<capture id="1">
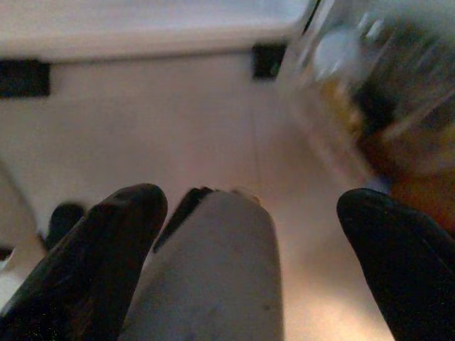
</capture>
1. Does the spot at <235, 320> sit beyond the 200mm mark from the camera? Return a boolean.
False
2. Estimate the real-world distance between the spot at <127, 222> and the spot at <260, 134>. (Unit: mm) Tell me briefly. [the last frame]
Best guess: 485mm.
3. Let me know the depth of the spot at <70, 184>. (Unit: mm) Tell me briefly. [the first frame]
Depth: 524mm.
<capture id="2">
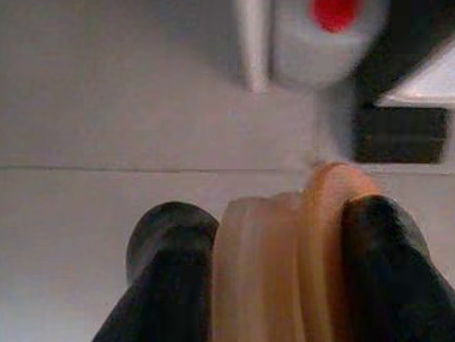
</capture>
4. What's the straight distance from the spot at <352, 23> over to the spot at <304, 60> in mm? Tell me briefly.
Estimated: 72mm.
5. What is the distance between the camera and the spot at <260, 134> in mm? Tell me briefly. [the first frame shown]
543mm, roughly.
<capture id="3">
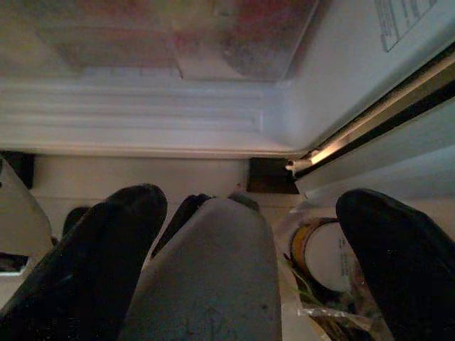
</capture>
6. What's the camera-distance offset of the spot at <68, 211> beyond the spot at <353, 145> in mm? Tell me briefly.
Roughly 257mm.
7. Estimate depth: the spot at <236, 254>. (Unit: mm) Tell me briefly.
That's 127mm.
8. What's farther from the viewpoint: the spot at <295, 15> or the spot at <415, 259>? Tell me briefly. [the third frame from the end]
Probably the spot at <295, 15>.
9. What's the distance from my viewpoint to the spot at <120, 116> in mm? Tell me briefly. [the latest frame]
Somewhere near 431mm.
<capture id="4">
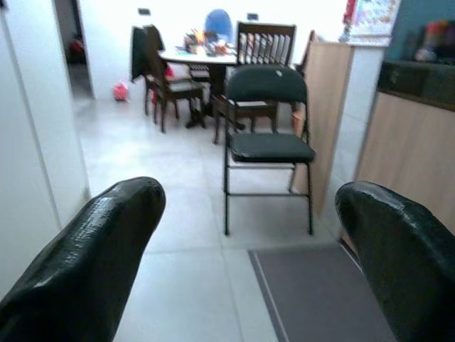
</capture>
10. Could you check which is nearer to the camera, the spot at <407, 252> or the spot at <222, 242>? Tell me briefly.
The spot at <407, 252>, I think.
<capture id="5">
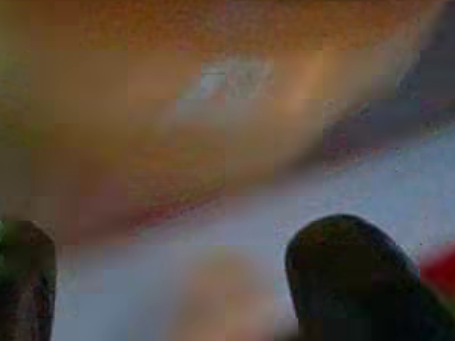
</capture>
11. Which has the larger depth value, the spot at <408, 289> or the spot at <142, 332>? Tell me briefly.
It would be the spot at <142, 332>.
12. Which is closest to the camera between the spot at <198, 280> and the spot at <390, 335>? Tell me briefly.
The spot at <390, 335>, by the look of it.
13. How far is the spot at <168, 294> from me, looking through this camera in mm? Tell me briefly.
140mm.
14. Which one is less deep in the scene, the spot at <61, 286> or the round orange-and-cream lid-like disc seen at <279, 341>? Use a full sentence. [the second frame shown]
The round orange-and-cream lid-like disc seen at <279, 341> is the nearer one.
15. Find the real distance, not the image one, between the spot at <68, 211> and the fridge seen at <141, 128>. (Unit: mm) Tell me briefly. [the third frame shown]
Close to 240mm.
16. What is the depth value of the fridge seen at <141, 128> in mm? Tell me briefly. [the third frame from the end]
Estimated at 427mm.
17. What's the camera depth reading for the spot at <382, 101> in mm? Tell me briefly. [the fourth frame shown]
1060mm.
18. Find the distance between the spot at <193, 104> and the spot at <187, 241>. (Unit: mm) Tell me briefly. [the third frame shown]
Around 320mm.
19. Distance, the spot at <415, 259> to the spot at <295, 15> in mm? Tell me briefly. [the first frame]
About 517mm.
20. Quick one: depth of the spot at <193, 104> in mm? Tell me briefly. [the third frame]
422mm or so.
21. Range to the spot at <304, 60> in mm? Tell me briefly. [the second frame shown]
486mm or so.
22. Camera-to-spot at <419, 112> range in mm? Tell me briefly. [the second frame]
Somewhere near 572mm.
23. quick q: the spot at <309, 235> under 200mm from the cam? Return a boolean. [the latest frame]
True
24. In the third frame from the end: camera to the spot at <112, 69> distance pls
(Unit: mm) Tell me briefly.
The camera is 420mm from the spot at <112, 69>.
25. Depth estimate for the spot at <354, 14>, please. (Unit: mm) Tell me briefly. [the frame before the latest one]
1200mm or so.
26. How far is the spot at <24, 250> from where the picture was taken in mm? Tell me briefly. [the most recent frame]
It's 83mm away.
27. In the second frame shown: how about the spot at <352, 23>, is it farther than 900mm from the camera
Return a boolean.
False
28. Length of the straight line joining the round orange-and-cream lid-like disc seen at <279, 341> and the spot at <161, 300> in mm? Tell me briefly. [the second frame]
I'd say 18mm.
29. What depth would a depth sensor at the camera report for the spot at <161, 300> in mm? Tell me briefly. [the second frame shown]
Estimated at 67mm.
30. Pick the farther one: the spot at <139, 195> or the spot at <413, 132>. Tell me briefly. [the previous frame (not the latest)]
The spot at <413, 132> is the farther one.
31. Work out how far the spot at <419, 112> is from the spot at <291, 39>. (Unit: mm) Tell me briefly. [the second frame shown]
That's roughly 212mm.
